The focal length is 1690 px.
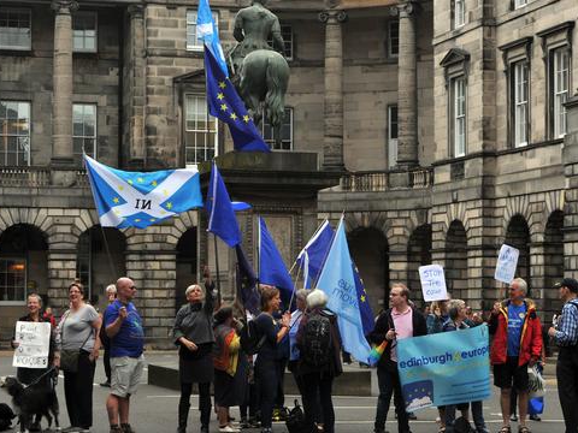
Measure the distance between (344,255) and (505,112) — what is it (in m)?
29.5

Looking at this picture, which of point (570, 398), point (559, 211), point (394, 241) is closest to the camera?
point (570, 398)

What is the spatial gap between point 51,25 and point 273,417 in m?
41.4

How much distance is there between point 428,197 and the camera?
193ft

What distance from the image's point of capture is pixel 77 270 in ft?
212

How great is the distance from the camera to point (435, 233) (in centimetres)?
5634

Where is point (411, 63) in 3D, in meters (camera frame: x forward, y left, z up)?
(60.08, -4.34, 5.45)

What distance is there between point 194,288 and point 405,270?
3773cm

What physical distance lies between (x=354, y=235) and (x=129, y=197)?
35.9 meters

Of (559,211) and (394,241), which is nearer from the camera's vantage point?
(559,211)

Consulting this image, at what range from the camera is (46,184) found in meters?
61.7

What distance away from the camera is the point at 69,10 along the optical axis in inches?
2449

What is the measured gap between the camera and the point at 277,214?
90.7 feet

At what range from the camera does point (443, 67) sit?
5634cm

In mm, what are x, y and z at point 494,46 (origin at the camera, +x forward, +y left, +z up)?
(53181, -6448, 5353)

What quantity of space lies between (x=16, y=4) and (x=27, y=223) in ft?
27.8

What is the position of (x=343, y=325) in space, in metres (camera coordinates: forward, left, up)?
(23.32, -0.76, -1.50)

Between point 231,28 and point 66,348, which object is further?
point 231,28

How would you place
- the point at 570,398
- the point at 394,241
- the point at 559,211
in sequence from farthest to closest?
the point at 394,241 → the point at 559,211 → the point at 570,398

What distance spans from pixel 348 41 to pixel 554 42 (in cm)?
1646

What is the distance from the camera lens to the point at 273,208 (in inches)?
1088

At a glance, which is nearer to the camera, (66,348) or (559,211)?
(66,348)

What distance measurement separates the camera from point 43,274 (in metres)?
64.4
